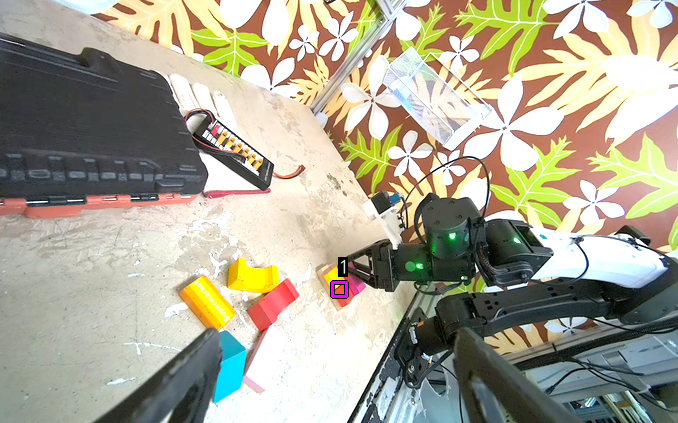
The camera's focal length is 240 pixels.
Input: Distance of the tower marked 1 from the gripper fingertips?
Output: 12.9 inches
